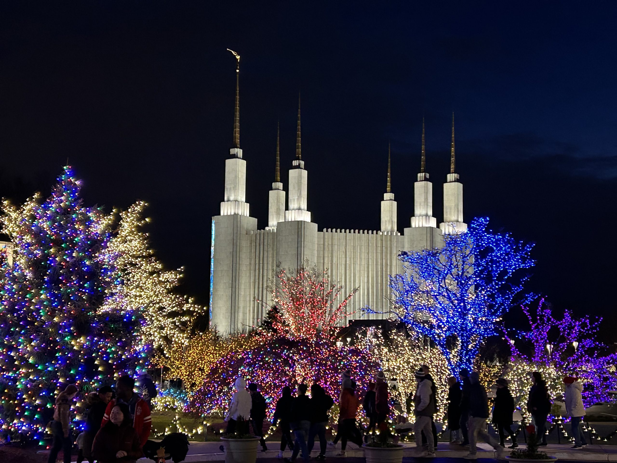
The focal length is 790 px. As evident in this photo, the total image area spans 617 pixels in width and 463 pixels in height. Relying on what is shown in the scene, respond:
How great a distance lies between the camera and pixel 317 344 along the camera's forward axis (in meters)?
18.0

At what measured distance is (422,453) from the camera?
41.7ft

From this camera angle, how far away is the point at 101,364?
14.1 meters

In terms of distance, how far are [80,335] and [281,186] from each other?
39.8 metres

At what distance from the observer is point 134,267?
101 feet

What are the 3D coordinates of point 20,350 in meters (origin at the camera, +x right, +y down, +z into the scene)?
(-5.14, 2.13, 14.02)

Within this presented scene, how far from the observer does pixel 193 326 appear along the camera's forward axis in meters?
50.0

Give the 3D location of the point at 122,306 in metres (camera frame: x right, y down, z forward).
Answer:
(-4.13, 1.67, 17.41)

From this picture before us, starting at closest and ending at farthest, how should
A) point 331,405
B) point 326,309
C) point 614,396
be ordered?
point 331,405
point 614,396
point 326,309

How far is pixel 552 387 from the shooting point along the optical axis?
69.1ft

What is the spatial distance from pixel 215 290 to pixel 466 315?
30.5 metres

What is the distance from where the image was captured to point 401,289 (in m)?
46.8

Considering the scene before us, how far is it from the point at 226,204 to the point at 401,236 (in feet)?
39.2

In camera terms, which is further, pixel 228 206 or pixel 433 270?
pixel 228 206

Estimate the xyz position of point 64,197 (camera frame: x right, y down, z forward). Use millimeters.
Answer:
(-4637, -640, 14945)

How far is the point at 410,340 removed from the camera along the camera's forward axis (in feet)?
86.1

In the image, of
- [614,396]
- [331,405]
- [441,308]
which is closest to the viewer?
[331,405]

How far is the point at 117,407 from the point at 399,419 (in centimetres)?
1570

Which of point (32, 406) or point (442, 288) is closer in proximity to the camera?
point (32, 406)

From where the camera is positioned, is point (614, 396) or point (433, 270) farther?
point (614, 396)

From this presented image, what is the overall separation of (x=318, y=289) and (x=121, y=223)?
23850 millimetres

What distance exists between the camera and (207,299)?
209 feet

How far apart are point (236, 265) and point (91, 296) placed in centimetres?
3690
